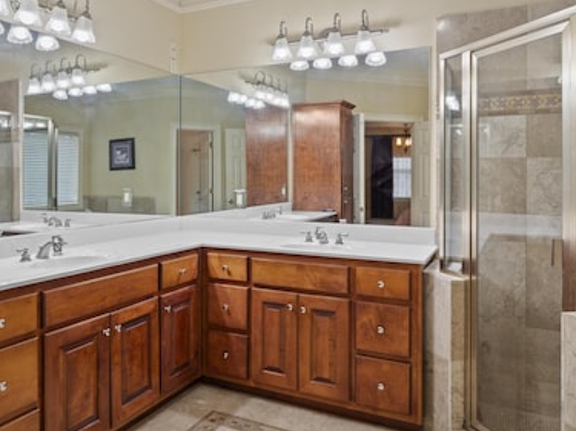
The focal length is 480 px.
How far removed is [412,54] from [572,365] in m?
1.81

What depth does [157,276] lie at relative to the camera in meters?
2.49

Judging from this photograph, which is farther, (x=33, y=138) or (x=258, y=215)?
(x=258, y=215)

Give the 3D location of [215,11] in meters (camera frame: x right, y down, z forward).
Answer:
(-0.52, -1.47, 3.34)

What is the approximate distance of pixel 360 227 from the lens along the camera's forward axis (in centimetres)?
305

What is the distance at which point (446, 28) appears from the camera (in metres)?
2.75

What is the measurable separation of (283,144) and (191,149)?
0.69 m

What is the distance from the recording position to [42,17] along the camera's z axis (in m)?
2.36

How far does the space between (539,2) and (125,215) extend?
2.63 meters

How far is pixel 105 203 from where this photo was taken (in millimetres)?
2874

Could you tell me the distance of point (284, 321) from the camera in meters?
2.68

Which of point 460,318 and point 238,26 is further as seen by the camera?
point 238,26

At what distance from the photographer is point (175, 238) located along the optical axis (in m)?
3.03

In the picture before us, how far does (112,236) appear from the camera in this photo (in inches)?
114

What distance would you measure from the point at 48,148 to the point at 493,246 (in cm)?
236

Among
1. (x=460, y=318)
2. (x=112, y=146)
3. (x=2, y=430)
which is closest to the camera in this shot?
(x=2, y=430)

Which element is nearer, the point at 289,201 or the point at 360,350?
the point at 360,350

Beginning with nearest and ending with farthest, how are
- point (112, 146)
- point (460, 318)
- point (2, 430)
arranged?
1. point (2, 430)
2. point (460, 318)
3. point (112, 146)

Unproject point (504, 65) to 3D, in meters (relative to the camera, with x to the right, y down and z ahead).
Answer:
(1.03, -0.73, 2.38)

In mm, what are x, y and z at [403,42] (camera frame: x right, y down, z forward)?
(677, -1038, 2881)

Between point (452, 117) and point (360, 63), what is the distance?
0.69m

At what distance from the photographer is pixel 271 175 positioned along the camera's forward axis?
3.27 m

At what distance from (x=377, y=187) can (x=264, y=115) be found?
896mm
